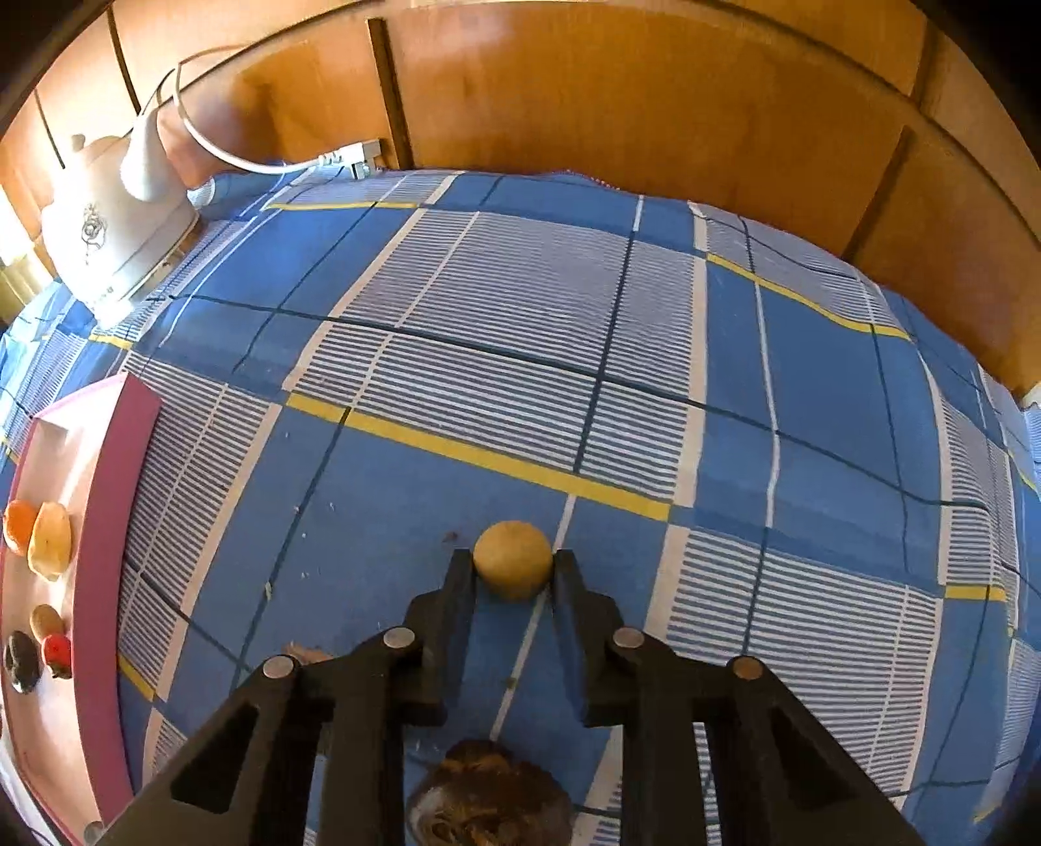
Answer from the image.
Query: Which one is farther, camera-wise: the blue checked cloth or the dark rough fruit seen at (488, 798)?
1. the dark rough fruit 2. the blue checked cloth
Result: 2
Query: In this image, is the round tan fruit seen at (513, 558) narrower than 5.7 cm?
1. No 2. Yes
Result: 2
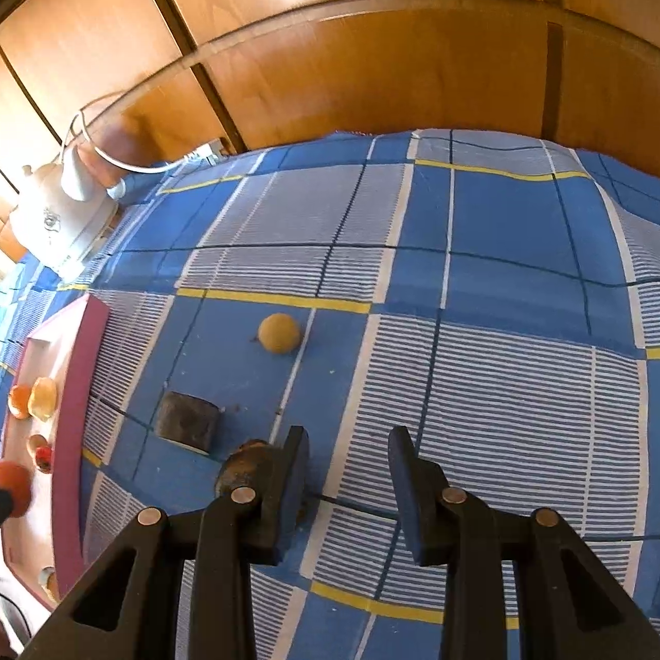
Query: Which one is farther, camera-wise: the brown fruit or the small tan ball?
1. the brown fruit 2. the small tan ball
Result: 2
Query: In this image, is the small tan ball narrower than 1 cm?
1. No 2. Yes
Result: 1
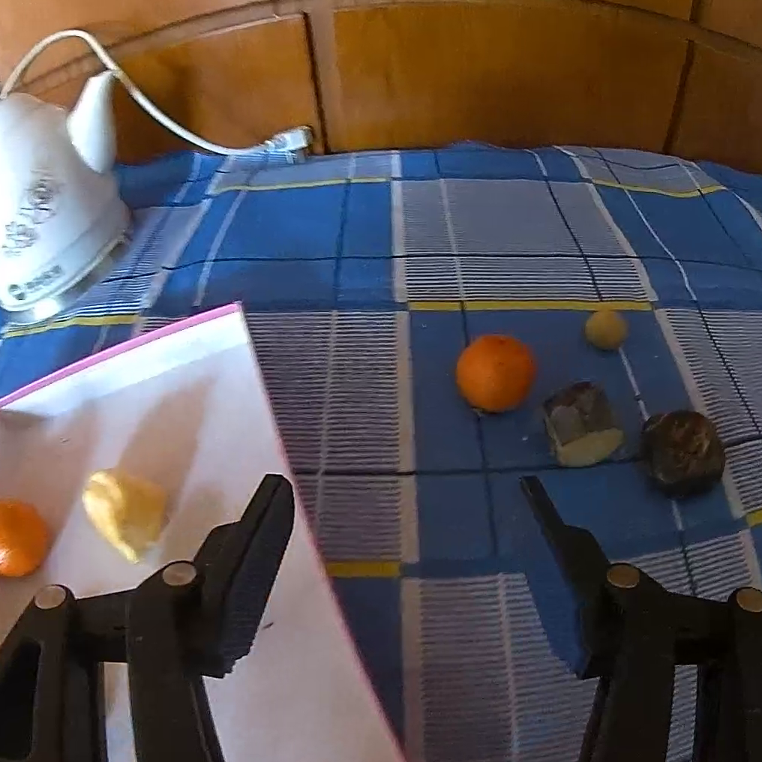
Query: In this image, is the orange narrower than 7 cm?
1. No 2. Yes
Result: 2
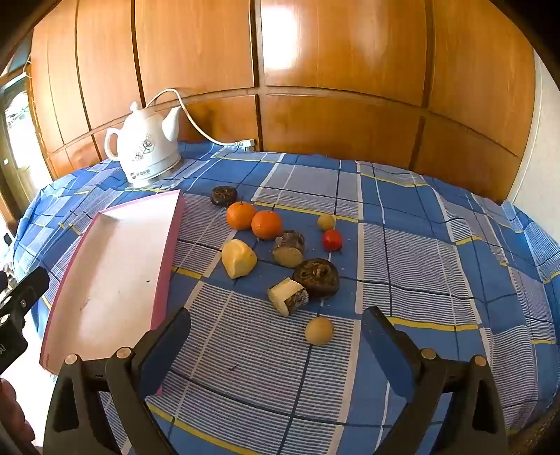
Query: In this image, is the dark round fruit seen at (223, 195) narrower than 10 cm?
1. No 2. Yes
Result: 2
